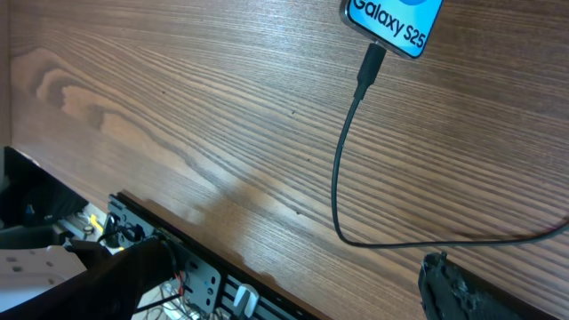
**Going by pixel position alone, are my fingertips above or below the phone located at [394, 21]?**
below

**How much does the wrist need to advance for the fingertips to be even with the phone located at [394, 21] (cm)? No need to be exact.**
12

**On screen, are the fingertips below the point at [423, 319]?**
no

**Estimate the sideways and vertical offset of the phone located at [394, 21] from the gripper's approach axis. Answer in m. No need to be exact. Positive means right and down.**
[0.07, -0.07]

